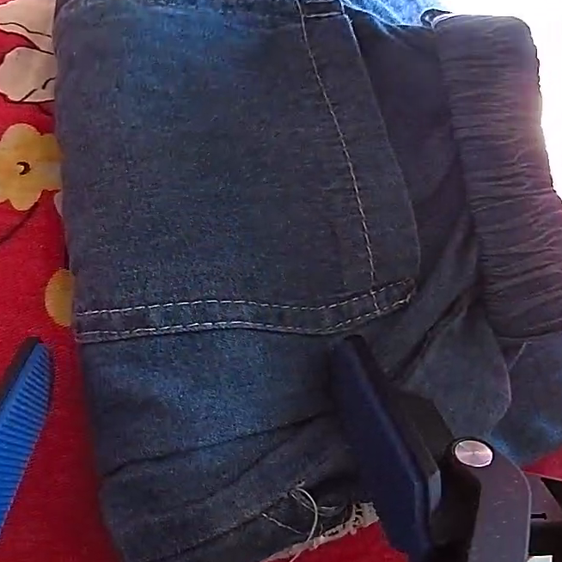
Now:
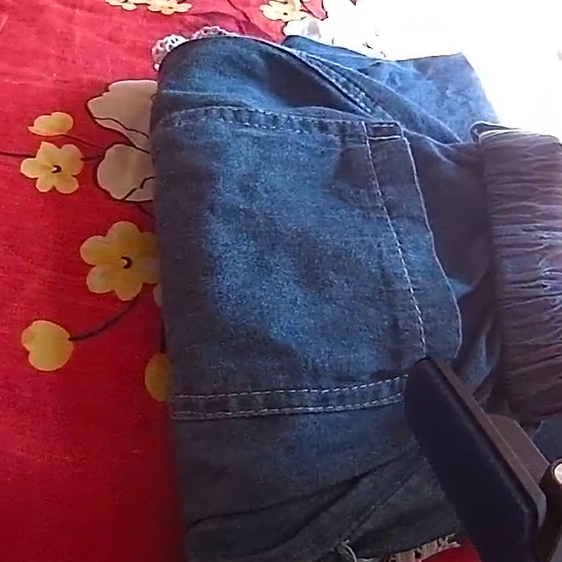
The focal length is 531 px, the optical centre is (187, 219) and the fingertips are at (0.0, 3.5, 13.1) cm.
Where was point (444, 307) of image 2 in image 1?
[395, 210]
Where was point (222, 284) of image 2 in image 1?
[134, 170]
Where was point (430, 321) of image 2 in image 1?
[376, 227]
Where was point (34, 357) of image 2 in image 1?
out of view
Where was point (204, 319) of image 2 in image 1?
[113, 215]
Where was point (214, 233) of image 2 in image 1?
[122, 113]
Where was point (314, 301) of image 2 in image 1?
[241, 198]
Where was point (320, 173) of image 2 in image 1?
[246, 54]
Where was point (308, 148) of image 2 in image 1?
[232, 28]
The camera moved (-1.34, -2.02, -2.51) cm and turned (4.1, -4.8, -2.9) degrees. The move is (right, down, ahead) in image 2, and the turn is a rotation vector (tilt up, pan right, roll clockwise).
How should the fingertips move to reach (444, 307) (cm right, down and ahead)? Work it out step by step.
Match in image 1: (395, 210)
Lens distortion: too large to triangulate
Depth ≈ 14.0 cm
Right of the camera ≈ 7.5 cm
Down from the camera ≈ 2.5 cm
From the fingertips = (right, down, depth) − fingertips = (7.5, 2.5, 14.0) − (0.0, 3.5, 13.1) = (7.5, -1.0, 0.9) cm
Would closing now pinch that exact spot? no
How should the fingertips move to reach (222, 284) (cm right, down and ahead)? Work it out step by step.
Match in image 1: (134, 170)
Lens distortion: small
Corrected for the turn = (134, 170) rotated by (-4.1, 4.8, 2.9) degrees = (180, 207)
Parallax in y = 207 − 284 = -77 px
Pixels from centre = 207 − 219 = -12 px
Depth = (focal length × move down − pixels from centre × move ahead) ÷ parallax = (531 × (-2.02) − (-12) × (-2.51)) ÷ (-77) = (-1072.62 − 30.12) ÷ (-77) = -1102.74 ÷ (-77) = 14.3 cm
Right of the camera = (x − centre x) × depth ÷ focal length = (222 − 187) × 14.3 ÷ 531 = 0.9 cm
Down from the camera = (y − centre y) × depth ÷ focal length = (284 − 219) × 14.3 ÷ 531 = 1.8 cm
From the fingertips = (right, down, depth) − fingertips = (0.9, 1.8, 14.3) − (0.0, 3.5, 13.1) = (0.9, -1.7, 1.2) cm
Would closing now pinch that exact spot? no
